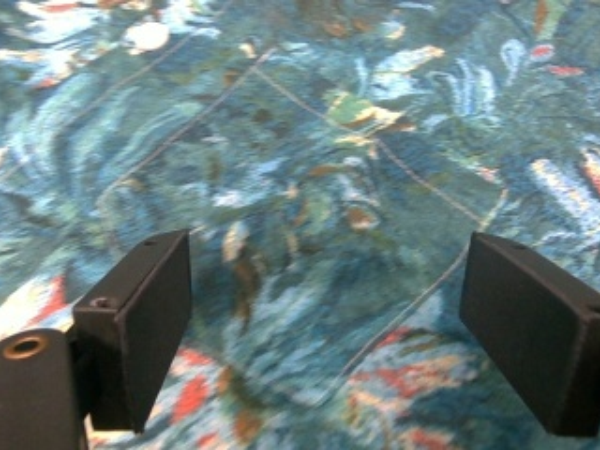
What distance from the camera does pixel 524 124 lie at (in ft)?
0.456

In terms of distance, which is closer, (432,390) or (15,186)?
(432,390)

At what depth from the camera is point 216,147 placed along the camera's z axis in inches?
5.48

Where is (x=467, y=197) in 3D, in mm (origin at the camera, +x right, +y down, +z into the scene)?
(52, -8, 128)

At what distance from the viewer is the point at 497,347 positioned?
82 millimetres

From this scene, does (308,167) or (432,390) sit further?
(308,167)

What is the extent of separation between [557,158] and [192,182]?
0.118m

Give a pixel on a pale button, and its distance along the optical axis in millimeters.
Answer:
(147, 34), 163 millimeters

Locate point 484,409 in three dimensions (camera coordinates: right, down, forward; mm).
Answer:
(45, 45, 101)

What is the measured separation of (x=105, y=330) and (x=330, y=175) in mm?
87

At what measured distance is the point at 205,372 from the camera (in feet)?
0.356

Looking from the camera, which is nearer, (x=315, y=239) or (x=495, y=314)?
(x=495, y=314)

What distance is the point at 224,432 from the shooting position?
0.333ft

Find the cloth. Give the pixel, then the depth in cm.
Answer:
(312, 188), 13.1 cm

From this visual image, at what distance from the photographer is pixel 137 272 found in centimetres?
7.5

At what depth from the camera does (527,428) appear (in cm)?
9.9

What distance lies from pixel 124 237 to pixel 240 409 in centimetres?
6.3

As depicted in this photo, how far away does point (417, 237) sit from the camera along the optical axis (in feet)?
0.402

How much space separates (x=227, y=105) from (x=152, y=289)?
0.300ft
